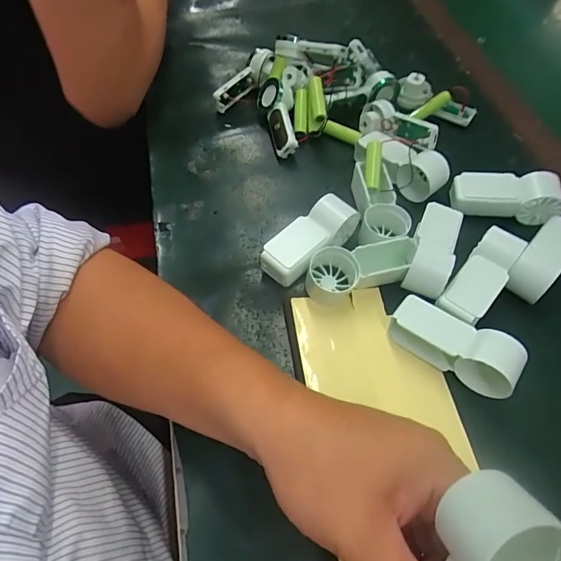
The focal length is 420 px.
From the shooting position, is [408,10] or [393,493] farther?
[408,10]

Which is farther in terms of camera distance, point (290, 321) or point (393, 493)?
point (290, 321)

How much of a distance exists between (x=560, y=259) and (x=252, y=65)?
373 mm

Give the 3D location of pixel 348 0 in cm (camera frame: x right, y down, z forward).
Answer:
(11.5, -47.2, 70.8)

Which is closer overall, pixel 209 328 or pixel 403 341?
pixel 209 328

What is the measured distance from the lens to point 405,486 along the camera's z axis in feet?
0.585

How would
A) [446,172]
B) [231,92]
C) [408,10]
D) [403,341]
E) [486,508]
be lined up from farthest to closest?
[408,10] → [231,92] → [446,172] → [403,341] → [486,508]

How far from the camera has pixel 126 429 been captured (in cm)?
42.7

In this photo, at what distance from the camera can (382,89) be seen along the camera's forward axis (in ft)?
1.538

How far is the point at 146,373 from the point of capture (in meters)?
0.253

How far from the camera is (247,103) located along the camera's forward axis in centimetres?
47.2

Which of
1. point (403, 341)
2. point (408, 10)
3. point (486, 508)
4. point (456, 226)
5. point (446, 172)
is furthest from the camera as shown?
point (408, 10)

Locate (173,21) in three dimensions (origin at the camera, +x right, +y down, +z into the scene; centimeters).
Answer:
(-15.3, -37.1, 60.1)

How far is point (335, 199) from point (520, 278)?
0.161 metres

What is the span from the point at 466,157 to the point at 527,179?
0.097 metres

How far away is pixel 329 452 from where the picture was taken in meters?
0.186

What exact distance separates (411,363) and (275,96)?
32.1cm

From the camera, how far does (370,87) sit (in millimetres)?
467

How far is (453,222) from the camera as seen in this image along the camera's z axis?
1.193ft

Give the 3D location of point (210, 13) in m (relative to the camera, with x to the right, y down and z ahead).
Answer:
(-0.106, -0.404, 0.633)

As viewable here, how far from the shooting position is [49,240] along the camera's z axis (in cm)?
27.6

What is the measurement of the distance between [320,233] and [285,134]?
0.142 m

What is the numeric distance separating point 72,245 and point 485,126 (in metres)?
0.437
